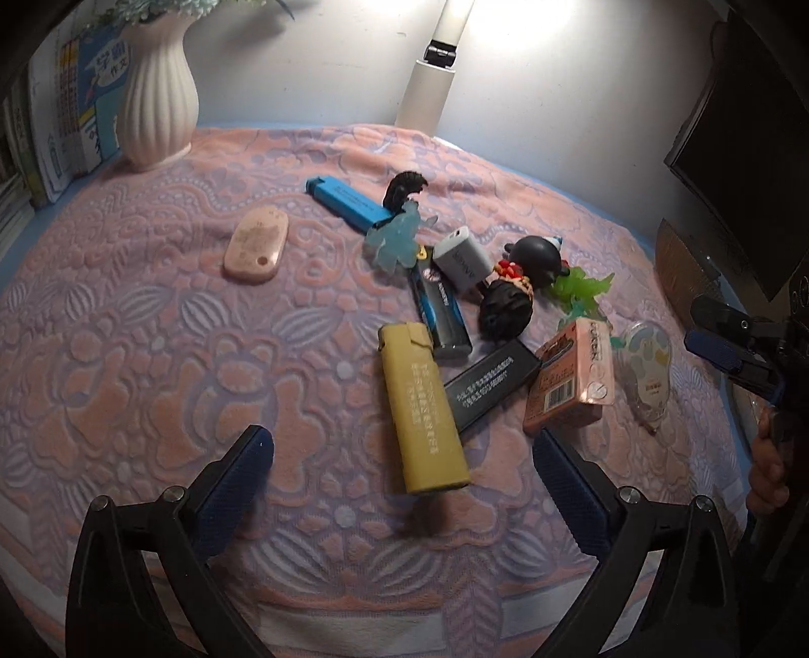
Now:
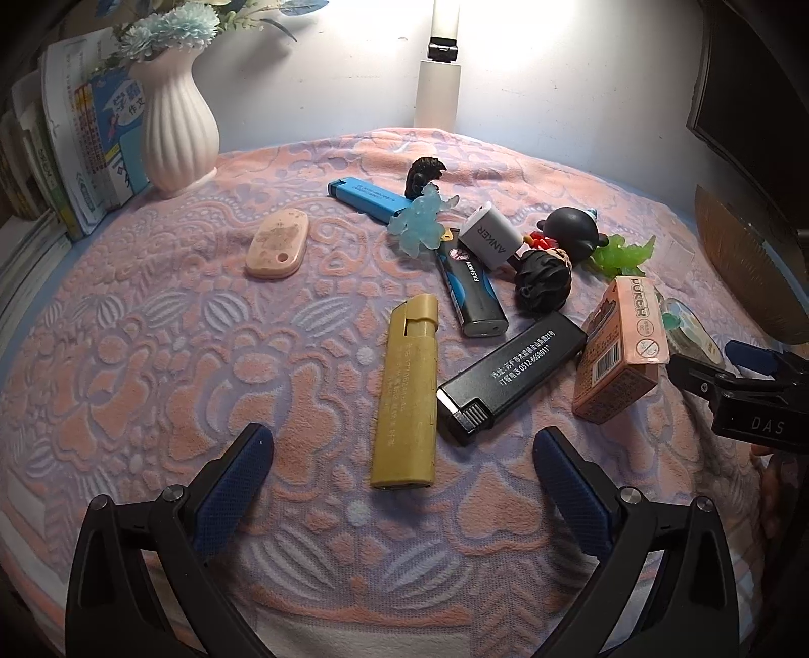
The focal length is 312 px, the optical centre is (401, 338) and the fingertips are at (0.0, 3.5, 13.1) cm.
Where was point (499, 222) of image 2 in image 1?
[474, 250]
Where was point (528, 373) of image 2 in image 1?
[488, 397]
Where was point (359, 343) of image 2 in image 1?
[338, 357]
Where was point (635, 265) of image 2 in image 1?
[591, 296]
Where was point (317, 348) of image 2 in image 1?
[298, 360]
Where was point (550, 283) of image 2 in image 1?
[514, 314]
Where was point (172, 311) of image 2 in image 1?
[148, 308]
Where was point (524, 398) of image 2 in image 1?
[484, 416]
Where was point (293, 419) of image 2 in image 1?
[280, 429]
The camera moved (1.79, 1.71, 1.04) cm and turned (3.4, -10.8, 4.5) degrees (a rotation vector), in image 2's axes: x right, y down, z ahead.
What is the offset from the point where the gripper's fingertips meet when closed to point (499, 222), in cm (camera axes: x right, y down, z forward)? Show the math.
Same point in image 1: (474, 250)
Lens distortion: too large to triangulate
Estimated depth ≈ 15.5 cm
Right of the camera ≈ 5.3 cm
Down from the camera ≈ -6.3 cm
Offset = (right, down, depth) − fingertips = (5.3, -6.3, 15.5) − (0.0, 3.5, 13.1) = (5.3, -9.8, 2.4) cm
Between the fingers? no
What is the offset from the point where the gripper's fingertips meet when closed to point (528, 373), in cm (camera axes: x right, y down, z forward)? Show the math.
Same point in image 1: (488, 397)
Lens distortion: small
Without the rotation = (488, 397) rotated by (-3.4, 10.8, -4.5) degrees = (563, 412)
Disparity in y = 412 − 373 = 39 px
Pixels from centre = 412 − 338 = 74 px
Depth = (focal length × move down − pixels from centre × move ahead) / disparity = (312 × 1.71 − 74 × 1.04) / 39 = (533.52 − 76.96) / 39 = 456.56 / 39 = 11.7 cm
Right of the camera ≈ 5.1 cm
Down from the camera ≈ 1.4 cm
Offset = (right, down, depth) − fingertips = (5.1, 1.4, 11.7) − (0.0, 3.5, 13.1) = (5.1, -2.1, -1.4) cm
Between the fingers? no
